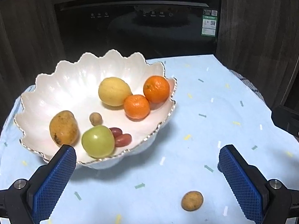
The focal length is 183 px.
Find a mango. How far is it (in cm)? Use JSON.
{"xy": [63, 127], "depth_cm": 25.8}
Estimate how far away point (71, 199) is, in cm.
20.5
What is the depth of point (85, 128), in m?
0.304
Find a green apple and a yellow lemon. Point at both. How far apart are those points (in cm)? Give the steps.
Green apple: at (98, 140), depth ≈ 23.3 cm
Yellow lemon: at (114, 90), depth ≈ 31.1 cm
Gap in the image plane ≈ 7.0 cm
Depth gap = 31.1 - 23.3 = 7.8 cm
Total distance = √(gap in the image plane² + depth gap²) = √(7.0² + 7.8²) = 10.5 cm
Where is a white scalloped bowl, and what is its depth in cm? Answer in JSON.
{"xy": [54, 95], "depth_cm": 34.0}
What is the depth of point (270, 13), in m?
0.408
